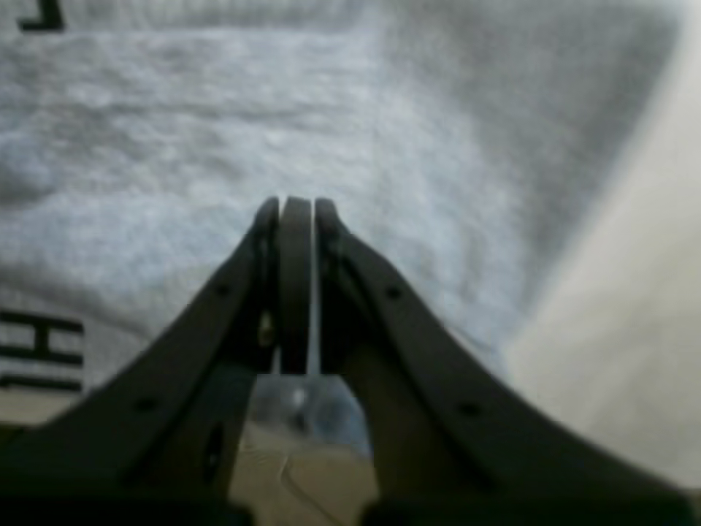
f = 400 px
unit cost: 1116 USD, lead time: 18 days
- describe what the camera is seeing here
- A black two-fingered gripper is over a blurry grey piece of fabric with some dark lettering, lying on a pale surface.
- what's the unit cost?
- 1116 USD
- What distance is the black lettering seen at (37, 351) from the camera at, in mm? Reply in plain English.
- The z-distance from the camera to the black lettering seen at (37, 351) is 158 mm.
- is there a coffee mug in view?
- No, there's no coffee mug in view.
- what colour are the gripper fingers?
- The gripper fingers are black.
